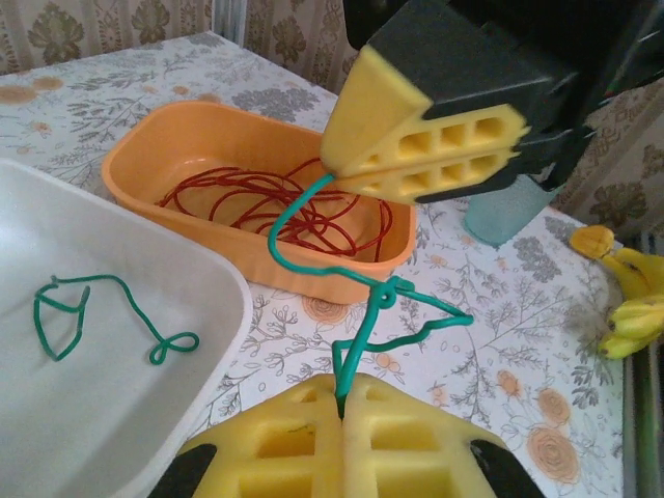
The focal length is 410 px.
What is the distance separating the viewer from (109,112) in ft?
1.462

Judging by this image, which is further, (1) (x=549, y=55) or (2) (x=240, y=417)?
(1) (x=549, y=55)

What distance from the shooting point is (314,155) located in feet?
1.333

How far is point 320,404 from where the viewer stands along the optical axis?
0.078 meters

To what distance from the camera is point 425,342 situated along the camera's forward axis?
33.4 cm

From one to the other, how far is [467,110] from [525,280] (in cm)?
35.2

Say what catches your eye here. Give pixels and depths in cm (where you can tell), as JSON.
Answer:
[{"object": "white tray", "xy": [209, 281], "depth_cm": 26.6}, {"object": "teal cup", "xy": [508, 213], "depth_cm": 41.3}, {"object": "green cable", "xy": [363, 323]}]

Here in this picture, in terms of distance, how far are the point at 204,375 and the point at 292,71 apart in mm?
587

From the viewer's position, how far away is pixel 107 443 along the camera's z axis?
0.750 feet

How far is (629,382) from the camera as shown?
14.05 inches

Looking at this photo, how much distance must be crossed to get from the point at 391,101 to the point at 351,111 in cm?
1.6

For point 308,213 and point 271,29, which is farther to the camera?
point 271,29

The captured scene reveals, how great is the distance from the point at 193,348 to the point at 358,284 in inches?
4.96

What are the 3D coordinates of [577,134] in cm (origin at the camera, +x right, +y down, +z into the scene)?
(8.4, -4.0, 14.0)

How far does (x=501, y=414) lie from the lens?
30.4 centimetres

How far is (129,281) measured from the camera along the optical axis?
296 millimetres

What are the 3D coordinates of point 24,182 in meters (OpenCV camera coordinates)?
(-0.213, -0.046, 0.274)

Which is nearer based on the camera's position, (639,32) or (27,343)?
(639,32)
